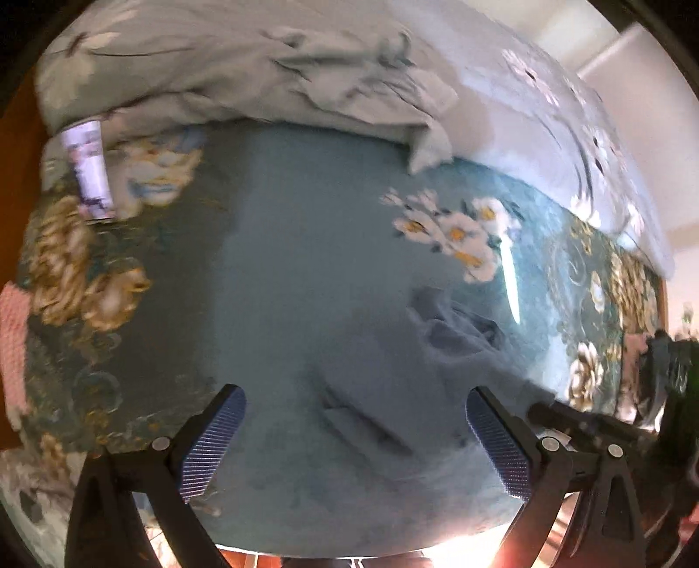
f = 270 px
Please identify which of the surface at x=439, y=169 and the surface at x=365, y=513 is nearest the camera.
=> The surface at x=365, y=513.
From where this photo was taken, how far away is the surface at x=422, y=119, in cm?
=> 29.9cm.
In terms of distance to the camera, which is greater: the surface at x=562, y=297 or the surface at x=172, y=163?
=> The surface at x=562, y=297.
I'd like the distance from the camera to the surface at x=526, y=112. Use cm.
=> 32.4cm.
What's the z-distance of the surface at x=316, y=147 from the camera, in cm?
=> 29.8cm.
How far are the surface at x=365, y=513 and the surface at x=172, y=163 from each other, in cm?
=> 51.9cm.
